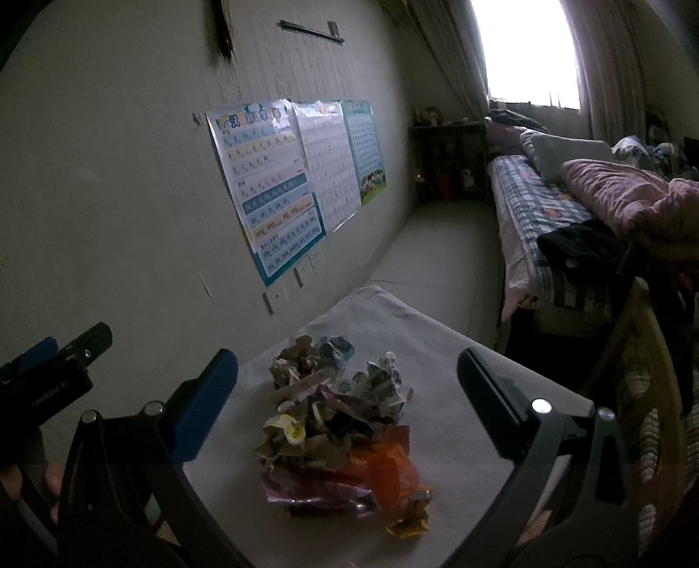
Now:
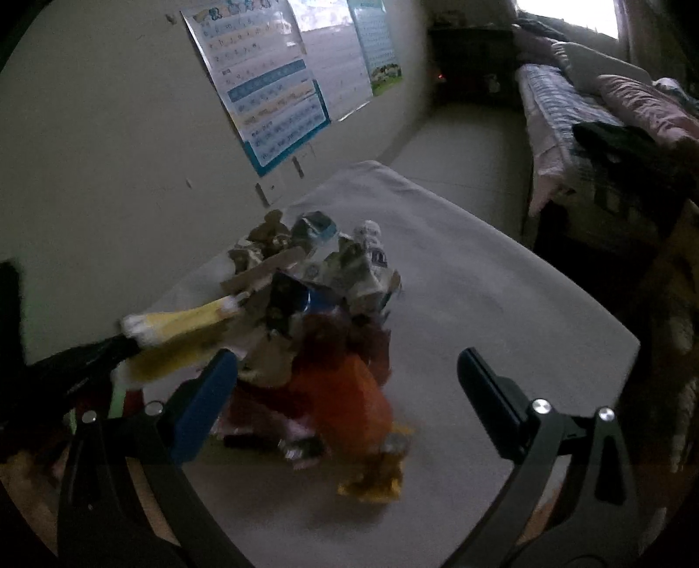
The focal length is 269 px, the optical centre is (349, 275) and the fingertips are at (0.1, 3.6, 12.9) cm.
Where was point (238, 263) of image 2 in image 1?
[279, 379]
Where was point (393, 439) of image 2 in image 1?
[419, 494]
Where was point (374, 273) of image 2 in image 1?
[397, 391]
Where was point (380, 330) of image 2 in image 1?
[399, 425]
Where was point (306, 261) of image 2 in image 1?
[337, 379]
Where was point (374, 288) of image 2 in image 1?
[399, 401]
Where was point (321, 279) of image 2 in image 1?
[352, 393]
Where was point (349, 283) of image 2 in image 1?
[381, 398]
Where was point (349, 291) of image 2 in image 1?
[381, 403]
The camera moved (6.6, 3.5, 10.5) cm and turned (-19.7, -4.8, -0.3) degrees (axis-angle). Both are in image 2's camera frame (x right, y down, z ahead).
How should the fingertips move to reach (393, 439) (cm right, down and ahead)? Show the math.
Same point in image 1: (419, 494)
Lens distortion: too large to triangulate
Depth ≈ 18.2 cm
Right of the camera ≈ 3.6 cm
Down from the camera ≈ 13.0 cm
Offset = (right, down, depth) - fingertips = (3.6, 13.0, 18.2) - (0.1, 3.6, 12.9) = (3.5, 9.4, 5.3) cm
Is that point where the fingertips would close? no
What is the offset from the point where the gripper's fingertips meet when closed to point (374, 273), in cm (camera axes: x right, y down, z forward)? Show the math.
Same point in image 1: (397, 391)
Lens distortion: too large to triangulate
Depth ≈ 21.9 cm
Right of the camera = (x - centre x) × depth / focal length = (374 - 349) × 21.9 / 269 = 2.0 cm
Down from the camera = (y - centre y) × depth / focal length = (273 - 275) × 21.9 / 269 = -0.2 cm
Offset = (right, down, depth) - fingertips = (2.0, -0.2, 21.9) - (0.1, 3.6, 12.9) = (1.9, -3.8, 9.0) cm
Is that point where the fingertips would close? no
